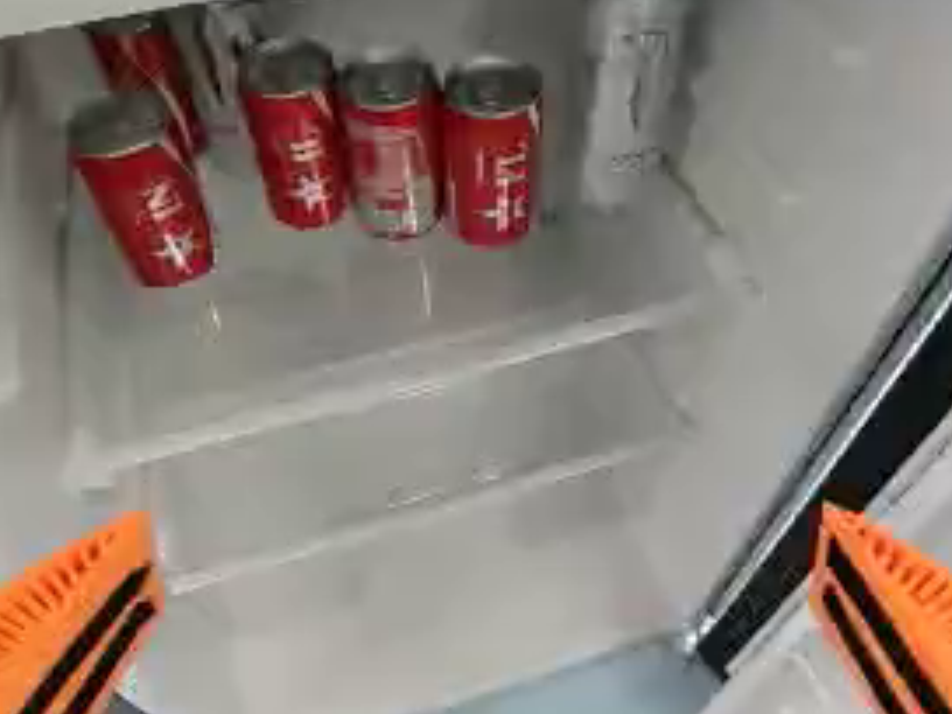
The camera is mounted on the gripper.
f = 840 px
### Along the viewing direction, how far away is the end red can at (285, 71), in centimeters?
46.4 centimeters

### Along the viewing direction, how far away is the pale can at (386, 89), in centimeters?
45.5 centimeters

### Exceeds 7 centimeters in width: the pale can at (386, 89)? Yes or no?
no

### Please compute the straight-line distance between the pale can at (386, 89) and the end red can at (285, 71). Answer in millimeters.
59 millimeters

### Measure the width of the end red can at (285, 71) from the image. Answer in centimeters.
4.8 centimeters

